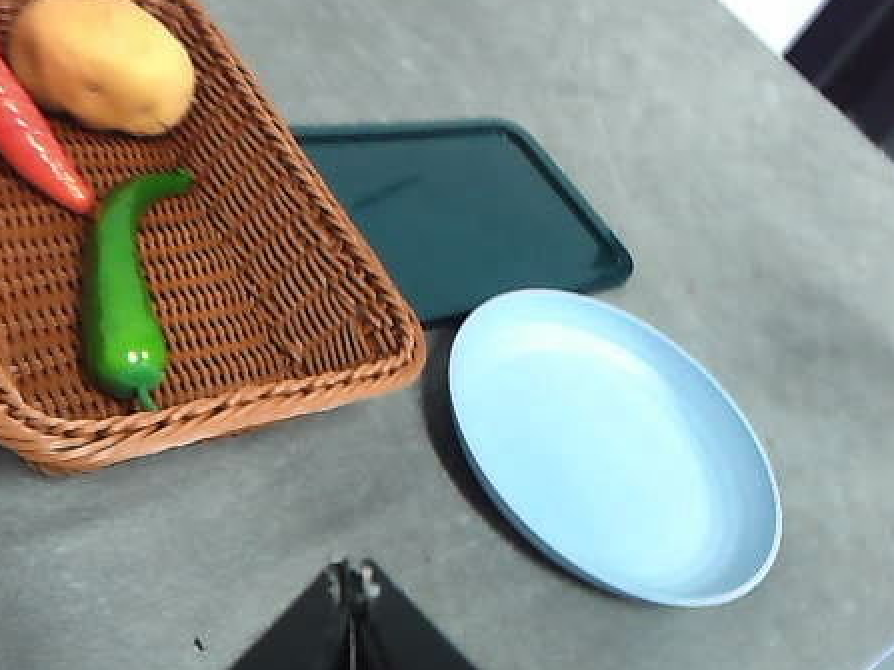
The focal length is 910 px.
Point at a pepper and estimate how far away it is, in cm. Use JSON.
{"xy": [127, 355], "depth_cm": 36.2}
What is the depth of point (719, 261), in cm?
68.1
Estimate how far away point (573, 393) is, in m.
0.520
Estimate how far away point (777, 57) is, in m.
0.995
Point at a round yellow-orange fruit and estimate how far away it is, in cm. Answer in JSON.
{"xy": [91, 55], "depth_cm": 43.5}
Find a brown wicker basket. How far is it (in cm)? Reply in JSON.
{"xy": [287, 321], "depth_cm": 44.1}
